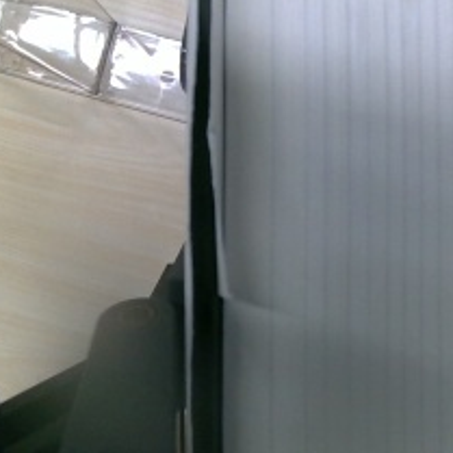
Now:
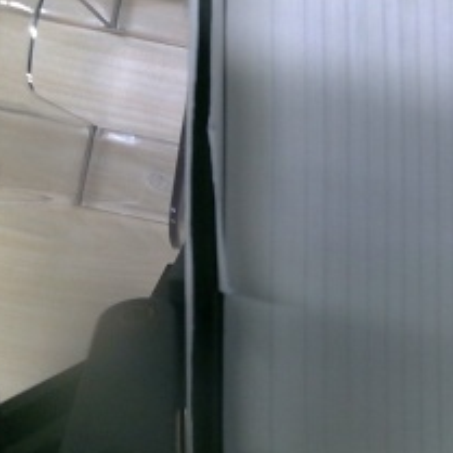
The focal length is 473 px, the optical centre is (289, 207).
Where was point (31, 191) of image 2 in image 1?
[52, 82]
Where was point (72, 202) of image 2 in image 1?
[89, 92]
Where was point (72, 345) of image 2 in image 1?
[82, 228]
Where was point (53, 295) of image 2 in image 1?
[66, 181]
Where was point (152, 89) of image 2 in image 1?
out of view
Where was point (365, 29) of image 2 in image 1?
moved
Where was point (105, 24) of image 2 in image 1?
out of view
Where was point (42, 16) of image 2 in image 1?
out of view
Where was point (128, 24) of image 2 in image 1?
out of view
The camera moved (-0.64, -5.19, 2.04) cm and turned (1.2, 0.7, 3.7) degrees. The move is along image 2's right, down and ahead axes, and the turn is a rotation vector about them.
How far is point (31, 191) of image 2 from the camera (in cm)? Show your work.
In image 1: (52, 82)
Lens distortion: small
Corrected for the turn = (52, 82) rotated by (-1.2, -0.7, -3.7) degrees = (39, 108)
Shift in y = 108 - 191 = -83 px
Pixels from centre = 108 - 207 = -99 px
Depth = (focal length * move down - pixels from centre * move ahead) / shift = (473 * (-5.19) - (-99) * 2.04) / (-83) = (-2454.87 - (-201.96)) / (-83) = -2252.91 / (-83) = 27.1 cm
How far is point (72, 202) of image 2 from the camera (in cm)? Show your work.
In image 1: (89, 92)
Lens distortion: small
Corrected for the turn = (89, 92) rotated by (-1.2, -0.7, -3.7) degrees = (76, 115)
Shift in y = 115 - 202 = -87 px
Pixels from centre = 115 - 207 = -92 px
Depth = (focal length * move down - pixels from centre * move ahead) / shift = (473 * (-5.19) - (-92) * 2.04) / (-87) = (-2454.87 - (-187.68)) / (-87) = -2267.19 / (-87) = 26.1 cm
